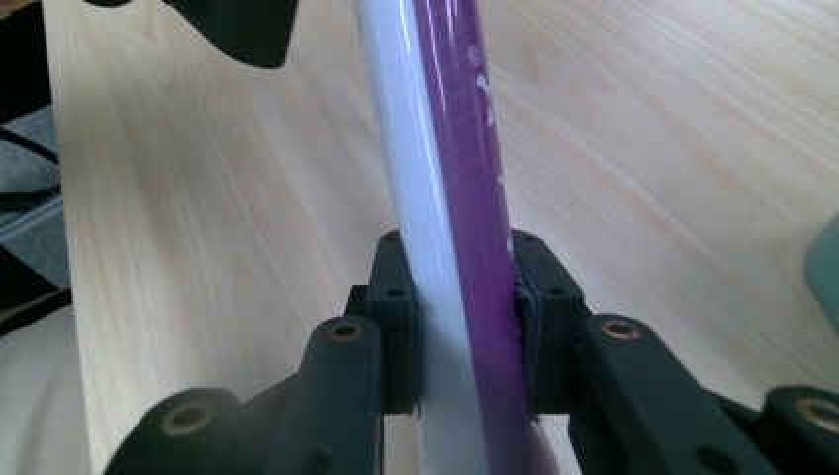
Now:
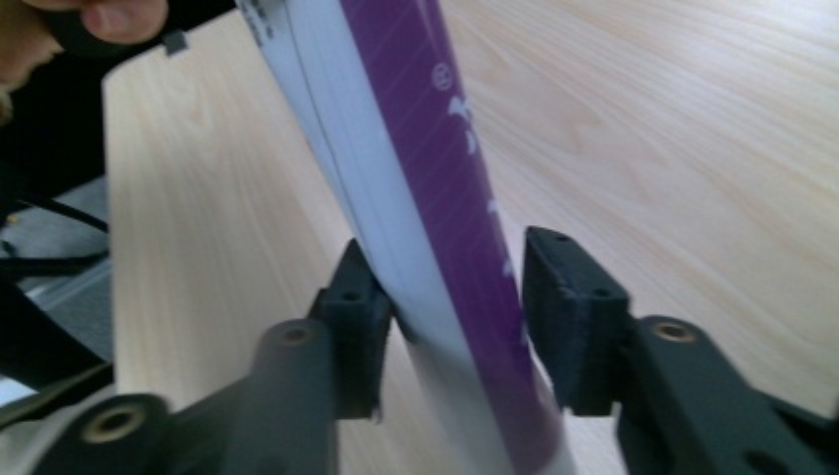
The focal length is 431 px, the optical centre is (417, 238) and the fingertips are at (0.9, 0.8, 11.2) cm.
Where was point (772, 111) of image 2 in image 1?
[717, 47]
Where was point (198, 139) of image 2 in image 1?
[151, 54]
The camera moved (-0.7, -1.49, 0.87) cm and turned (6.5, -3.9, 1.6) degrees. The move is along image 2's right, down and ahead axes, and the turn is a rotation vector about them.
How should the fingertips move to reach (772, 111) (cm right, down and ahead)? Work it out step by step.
Match in image 1: (717, 47)
Lens distortion: small
With the camera's turn undone = (717, 47) rotated by (-6.5, 3.9, -1.6) degrees = (743, 86)
Disparity in x = 743 - 772 = -29 px
Pixels from centre = 743 - 417 = 326 px
Depth = (focal length · move right - pixels from centre · move ahead) / disparity = (431 · (-0.7) - 326 · 0.87) / (-29) = (-301.7 - 283.62) / (-29) = -585.32 / (-29) = 20.2 cm
Right of the camera ≈ 16.8 cm
Down from the camera ≈ -6.0 cm
Offset = (right, down, depth) - fingertips = (16.8, -6.0, 20.2) - (0.9, 0.8, 11.2) = (15.9, -6.8, 9.0) cm
Between the fingers? no
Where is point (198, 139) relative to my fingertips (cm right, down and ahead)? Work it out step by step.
Match in image 1: (151, 54)
Lens distortion: small
With the camera's turn undone = (151, 54) rotated by (-6.5, 3.9, -1.6) degrees = (195, 121)
Disparity in y = 121 - 139 = -18 px
Pixels from centre = 121 - 238 = -117 px
Depth = (focal length · move down - pixels from centre · move ahead) / disparity = (431 · (-1.49) - (-117) · 0.87) / (-18) = (-642.19 - (-101.79)) / (-18) = -540.4 / (-18) = 30.0 cm
Right of the camera ≈ -15.4 cm
Down from the camera ≈ -6.9 cm
Offset = (right, down, depth) - fingertips = (-15.4, -6.9, 30.0) - (0.9, 0.8, 11.2) = (-16.3, -7.7, 18.8) cm
Between the fingers? no
